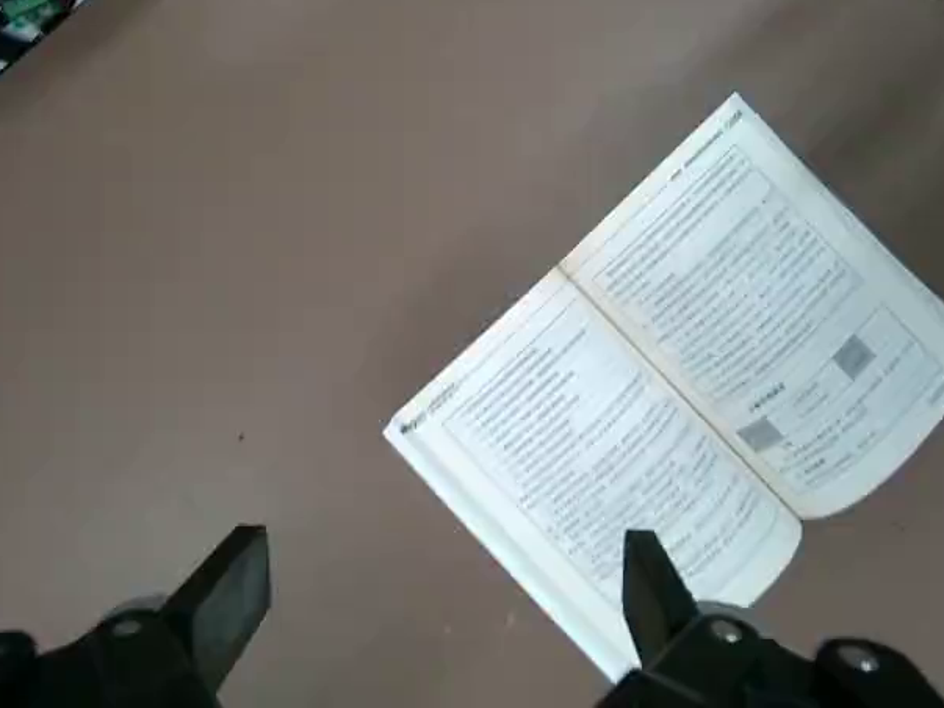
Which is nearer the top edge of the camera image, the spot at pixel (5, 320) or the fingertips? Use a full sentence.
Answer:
The spot at pixel (5, 320) is closer to the top edge than the fingertips.
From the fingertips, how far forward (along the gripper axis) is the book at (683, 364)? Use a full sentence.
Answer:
Along the tool axis, the book at (683, 364) sits beyond the tool tip by 24.7 centimetres.
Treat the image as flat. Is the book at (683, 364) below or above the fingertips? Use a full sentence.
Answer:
The book at (683, 364) appears above the fingertips in the image.
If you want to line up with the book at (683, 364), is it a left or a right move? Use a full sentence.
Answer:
The book at (683, 364) is positioned to the gripper's right.
